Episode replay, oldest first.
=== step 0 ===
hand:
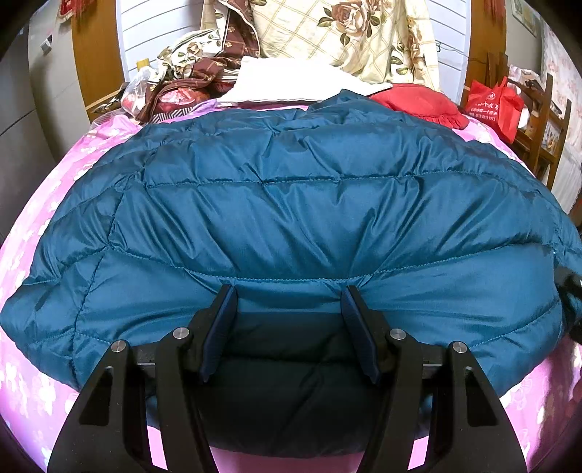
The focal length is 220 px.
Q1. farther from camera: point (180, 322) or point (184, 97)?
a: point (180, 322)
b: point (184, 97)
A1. b

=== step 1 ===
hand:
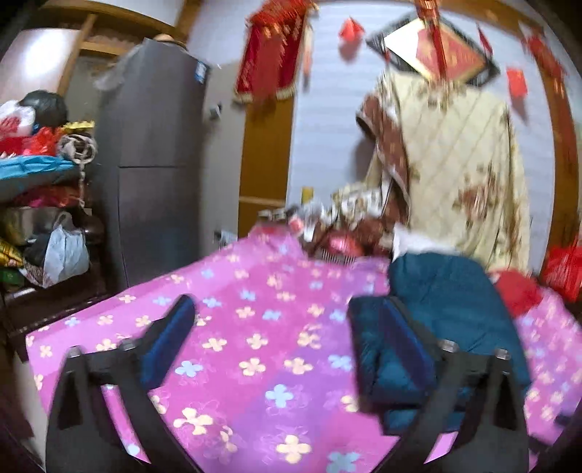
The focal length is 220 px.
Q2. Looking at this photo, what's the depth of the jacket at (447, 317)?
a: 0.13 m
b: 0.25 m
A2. b

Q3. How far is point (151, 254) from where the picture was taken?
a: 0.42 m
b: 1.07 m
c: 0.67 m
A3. b

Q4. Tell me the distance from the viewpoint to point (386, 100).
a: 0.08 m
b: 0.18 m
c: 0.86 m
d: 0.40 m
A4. c

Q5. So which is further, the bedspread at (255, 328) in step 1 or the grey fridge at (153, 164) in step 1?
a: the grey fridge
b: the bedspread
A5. a

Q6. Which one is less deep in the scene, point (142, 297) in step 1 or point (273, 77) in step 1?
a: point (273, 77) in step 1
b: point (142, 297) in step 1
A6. b

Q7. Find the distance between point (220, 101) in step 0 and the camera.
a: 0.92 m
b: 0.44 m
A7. b

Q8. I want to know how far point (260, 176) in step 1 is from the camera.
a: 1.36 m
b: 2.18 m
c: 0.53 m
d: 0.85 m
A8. a

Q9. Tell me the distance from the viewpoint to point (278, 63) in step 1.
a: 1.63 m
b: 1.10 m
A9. b

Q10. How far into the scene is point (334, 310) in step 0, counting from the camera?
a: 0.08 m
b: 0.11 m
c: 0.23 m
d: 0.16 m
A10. b

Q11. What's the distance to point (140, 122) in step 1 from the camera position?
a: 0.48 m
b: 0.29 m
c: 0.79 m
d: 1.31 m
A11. c

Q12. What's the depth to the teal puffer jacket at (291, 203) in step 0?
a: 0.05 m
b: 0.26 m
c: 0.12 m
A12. c

